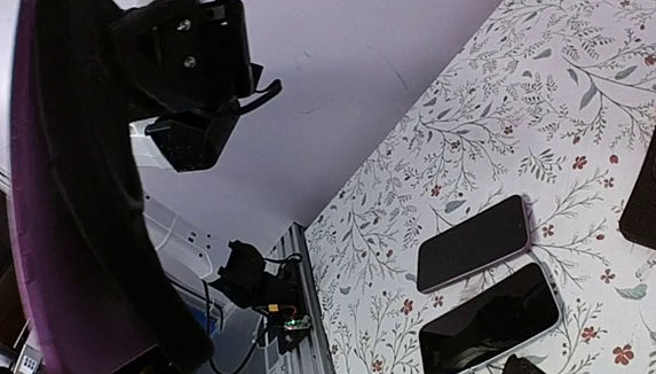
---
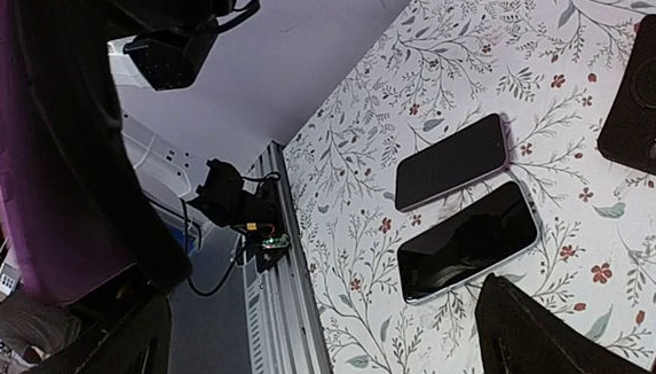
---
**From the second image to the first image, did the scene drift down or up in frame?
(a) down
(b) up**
a

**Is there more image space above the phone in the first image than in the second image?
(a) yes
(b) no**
a

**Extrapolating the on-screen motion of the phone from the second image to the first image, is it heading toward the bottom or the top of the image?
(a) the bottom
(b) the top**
a

